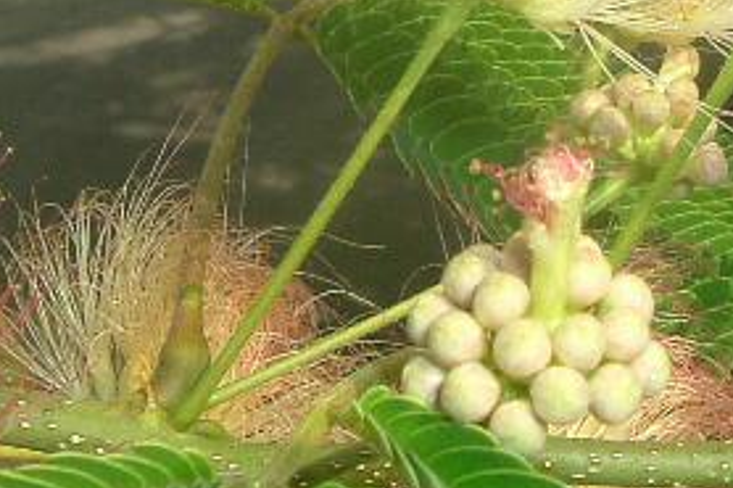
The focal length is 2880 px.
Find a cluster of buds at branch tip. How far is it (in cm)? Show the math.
Pixel: (536, 323)
Edge pixels: (499, 439), (589, 162)
Span in the image = √((589 - 499)² + (439 - 162)²) = 291 px
Physical span ≈ 1.6 cm
Distance from the camera = focal length × physical span / span in the image = 2880 × 1.6 / 291 = 15.8 cm
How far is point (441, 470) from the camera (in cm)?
15.9
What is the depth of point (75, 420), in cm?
18.2
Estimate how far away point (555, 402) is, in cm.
16.0
